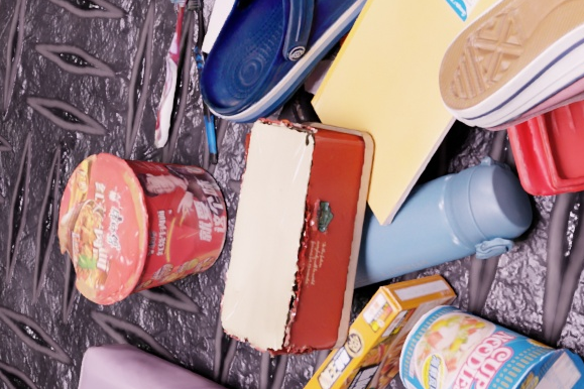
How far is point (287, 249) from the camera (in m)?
0.661
